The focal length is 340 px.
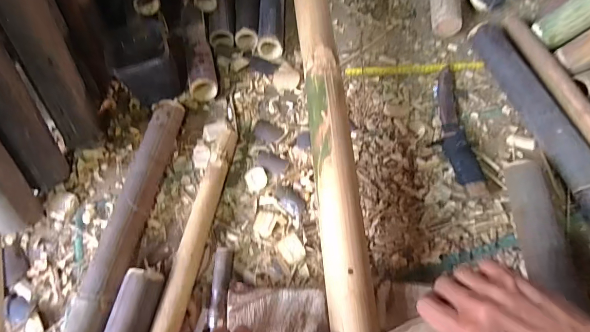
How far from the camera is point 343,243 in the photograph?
0.458 metres

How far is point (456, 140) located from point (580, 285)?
275mm

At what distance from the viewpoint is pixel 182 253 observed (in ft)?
1.681

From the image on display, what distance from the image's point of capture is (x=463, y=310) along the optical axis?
0.332 m

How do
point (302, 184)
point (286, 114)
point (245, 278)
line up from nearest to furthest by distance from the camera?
point (245, 278) → point (302, 184) → point (286, 114)

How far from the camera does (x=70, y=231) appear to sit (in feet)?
1.887

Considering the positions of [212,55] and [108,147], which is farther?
[212,55]

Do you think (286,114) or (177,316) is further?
(286,114)

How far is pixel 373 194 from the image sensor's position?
23.55 inches

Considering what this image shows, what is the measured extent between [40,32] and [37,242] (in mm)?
346

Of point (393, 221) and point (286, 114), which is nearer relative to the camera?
point (393, 221)

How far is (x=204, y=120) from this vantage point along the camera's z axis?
68.1 cm

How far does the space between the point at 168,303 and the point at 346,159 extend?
0.324 metres

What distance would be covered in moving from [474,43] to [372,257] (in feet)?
1.669

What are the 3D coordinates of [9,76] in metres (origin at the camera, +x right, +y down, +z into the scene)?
(-0.429, -0.135, 0.485)

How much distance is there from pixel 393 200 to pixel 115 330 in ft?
1.500

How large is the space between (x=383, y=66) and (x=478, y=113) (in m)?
0.209

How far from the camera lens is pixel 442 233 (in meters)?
0.572

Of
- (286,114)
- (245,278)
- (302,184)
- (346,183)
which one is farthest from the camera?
(286,114)

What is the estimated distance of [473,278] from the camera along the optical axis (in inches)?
13.96

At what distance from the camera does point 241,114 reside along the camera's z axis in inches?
26.79

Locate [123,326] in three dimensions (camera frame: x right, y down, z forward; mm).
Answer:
(-227, 210, 449)

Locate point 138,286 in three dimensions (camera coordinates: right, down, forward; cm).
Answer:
(-21.7, 16.7, 47.1)
